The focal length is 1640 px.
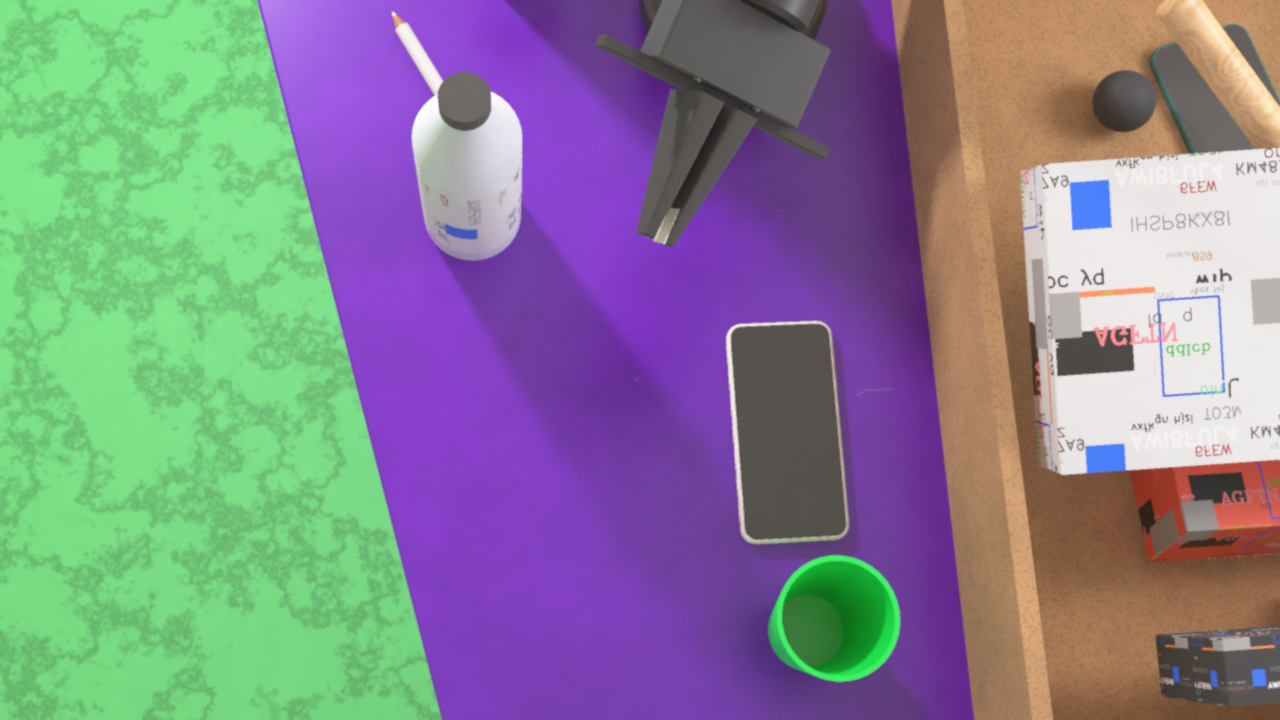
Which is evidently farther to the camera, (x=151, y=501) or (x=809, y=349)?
(x=151, y=501)

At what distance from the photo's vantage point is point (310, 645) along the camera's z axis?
73.14 inches

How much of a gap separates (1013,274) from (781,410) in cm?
19.1

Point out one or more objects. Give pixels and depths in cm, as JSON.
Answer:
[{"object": "ball", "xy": [1124, 101], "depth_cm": 111.7}, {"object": "phone", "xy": [786, 433], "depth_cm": 108.0}]

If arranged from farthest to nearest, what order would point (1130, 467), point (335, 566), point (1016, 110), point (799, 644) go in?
point (335, 566) > point (1016, 110) > point (799, 644) > point (1130, 467)

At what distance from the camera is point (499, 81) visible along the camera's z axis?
1.131m

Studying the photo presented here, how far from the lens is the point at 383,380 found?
107.6 centimetres

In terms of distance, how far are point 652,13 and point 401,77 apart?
0.178 meters

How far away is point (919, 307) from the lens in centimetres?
111.6

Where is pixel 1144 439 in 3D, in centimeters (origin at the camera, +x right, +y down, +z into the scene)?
(29.5, 4.6, 95.8)

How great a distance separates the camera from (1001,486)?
0.972 metres

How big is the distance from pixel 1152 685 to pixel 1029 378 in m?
0.215

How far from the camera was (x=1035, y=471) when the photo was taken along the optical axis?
109.2 centimetres

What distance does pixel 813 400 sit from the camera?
3.565 ft

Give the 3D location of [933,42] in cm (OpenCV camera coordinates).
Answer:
(19.1, -20.7, 106.7)

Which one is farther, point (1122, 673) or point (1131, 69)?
point (1131, 69)

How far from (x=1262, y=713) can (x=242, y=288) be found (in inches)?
50.52

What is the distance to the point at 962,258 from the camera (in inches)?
40.44
